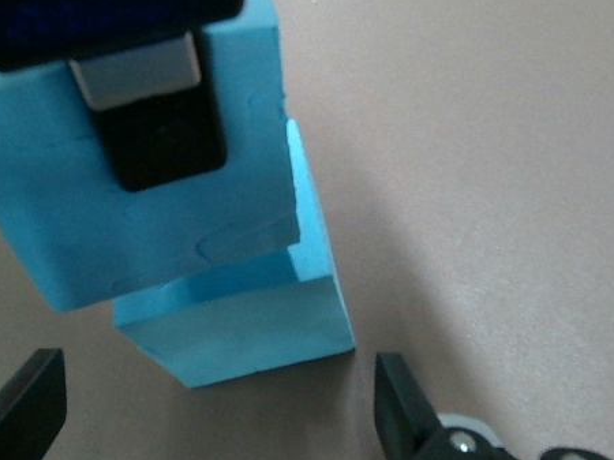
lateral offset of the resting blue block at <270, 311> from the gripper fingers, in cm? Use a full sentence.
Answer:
For the fingers to line up with the resting blue block at <270, 311>, the hand should shift 1.4 centimetres to the right.
